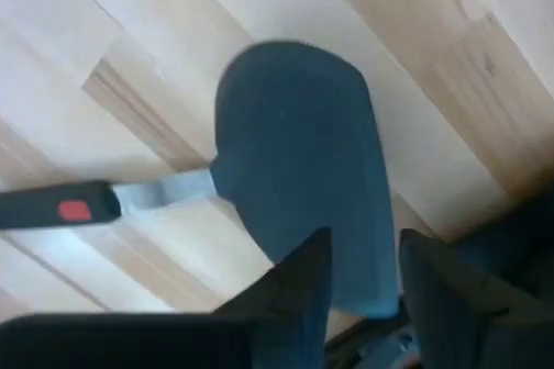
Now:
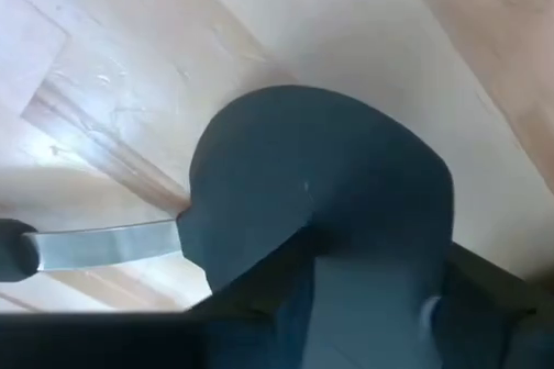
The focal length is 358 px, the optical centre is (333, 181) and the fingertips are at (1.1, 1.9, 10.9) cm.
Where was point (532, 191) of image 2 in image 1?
[445, 137]
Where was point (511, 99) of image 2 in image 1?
[412, 61]
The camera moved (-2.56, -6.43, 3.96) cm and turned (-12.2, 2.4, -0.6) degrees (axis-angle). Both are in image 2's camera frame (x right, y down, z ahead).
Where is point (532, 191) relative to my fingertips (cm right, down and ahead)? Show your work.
Same point in image 1: (445, 137)
Lens distortion: small
With the camera's turn undone = (445, 137) rotated by (12.2, -2.4, 0.6) degrees = (435, 59)
Shift in y = 59 - 191 = -132 px
Pixels from centre = 59 - 181 = -122 px
Depth = (focal length * move down - pixels from centre * move ahead) / shift = (358 * (-6.43) - (-122) * 3.96) / (-132) = (-2301.94 - (-483.12)) / (-132) = -1818.82 / (-132) = 13.8 cm
Right of the camera = (x - centre x) * depth / focal length = (532 - 333) * 13.8 / 358 = 7.7 cm
Down from the camera = (y - centre y) * depth / focal length = (191 - 181) * 13.8 / 358 = 0.4 cm
From the fingertips = (right, down, depth) - fingertips = (7.7, 0.4, 13.8) - (1.1, 1.9, 10.9) = (6.6, -1.5, 2.9) cm
Would closing now pinch that exact spot? no
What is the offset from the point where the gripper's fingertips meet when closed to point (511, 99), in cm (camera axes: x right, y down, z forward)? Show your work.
Same point in image 1: (412, 61)
Lens distortion: small
With the camera's turn undone = (412, 61) rotated by (12.2, -2.4, 0.6) degrees = (405, -29)
Shift in y = -29 - 99 = -128 px
Pixels from centre = -29 - 181 = -210 px
Depth = (focal length * move down - pixels from centre * move ahead) / shift = (358 * (-6.43) - (-210) * 3.96) / (-128) = (-2301.94 - (-831.6)) / (-128) = -1470.34 / (-128) = 11.5 cm
Right of the camera = (x - centre x) * depth / focal length = (511 - 333) * 11.5 / 358 = 5.7 cm
Down from the camera = (y - centre y) * depth / focal length = (99 - 181) * 11.5 / 358 = -2.6 cm
From the fingertips = (right, down, depth) - fingertips = (5.7, -2.6, 11.5) - (1.1, 1.9, 10.9) = (4.6, -4.5, 0.6) cm
Would closing now pinch that exact spot? no
